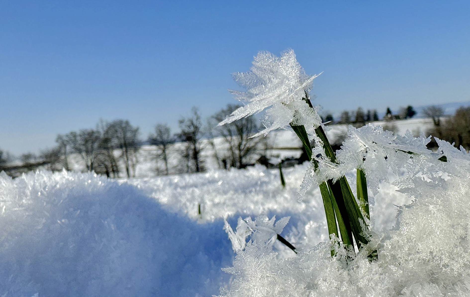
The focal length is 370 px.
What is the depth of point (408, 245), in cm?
11.4
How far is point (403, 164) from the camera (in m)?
0.106
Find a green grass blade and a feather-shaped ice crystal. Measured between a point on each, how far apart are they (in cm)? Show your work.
Green grass blade: pixel (322, 186), depth ≈ 11.8 cm
Feather-shaped ice crystal: pixel (276, 92), depth ≈ 10.6 cm
Offset across the image ≈ 3.3 cm
Depth offset = 11.8 - 10.6 = 1.2 cm
Total distance = √(offset across the image² + depth offset²) = √(3.3² + 1.2²) = 3.5 cm
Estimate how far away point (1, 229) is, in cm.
17.0
